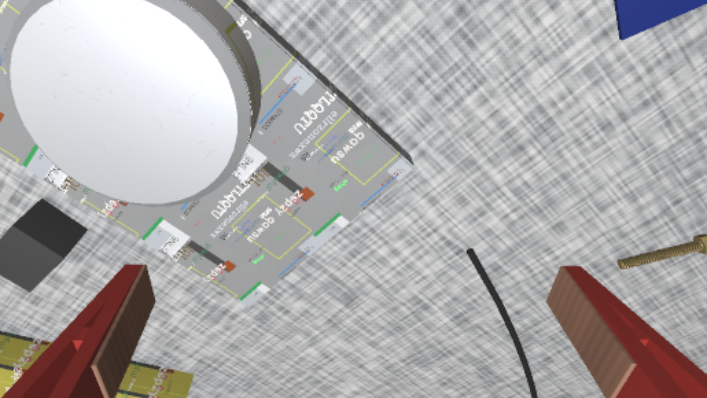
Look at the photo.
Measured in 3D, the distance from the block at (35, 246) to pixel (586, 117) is 272 mm.
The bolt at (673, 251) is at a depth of 242 mm.
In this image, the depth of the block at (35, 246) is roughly 200 mm.
